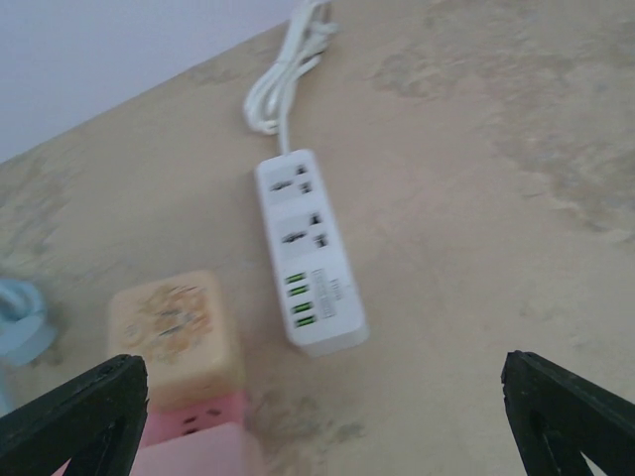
[request] Can you tell if the surface at <193, 50> is more than 20 centimeters away from the camera? Return a boolean.
[reply] true
[request] depth check: the surface at <556, 100> beyond the surface at <116, 415>? Return a boolean.
[reply] true
[request] the camera and the surface at <543, 284> less than 11 centimeters apart? Return a boolean.
[reply] false
[request] From this vantage point, how far off is the surface at <317, 315>?
[reply] 24.3 centimeters
[request] Which is the closer of the two, the surface at <139, 141> or the surface at <596, 334>?
[reply] the surface at <596, 334>
[request] need distance the surface at <596, 334> to the surface at <556, 100>
[reply] 20.6 centimeters
